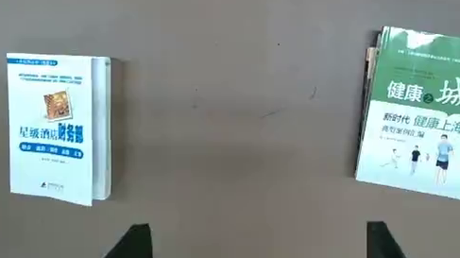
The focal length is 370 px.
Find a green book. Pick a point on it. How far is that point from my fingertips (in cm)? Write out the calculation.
Where the fingertips would meet: pixel (262, 224), depth ≈ 15.6 cm
Green book: pixel (425, 111), depth ≈ 55.8 cm
Ahead = object depth − fingertip depth = 55.8 − 15.6 = 40.2 cm
Right of the fingertips ≈ 22.7 cm
Down from the fingertips ≈ -3.2 cm
Straight-line distance = √(ahead² + right² + down²) = √(40.2² + 22.7² + (-3.2)²) = 46.3 cm
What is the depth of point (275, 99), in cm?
60.3
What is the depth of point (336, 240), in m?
0.617
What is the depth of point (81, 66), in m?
0.570
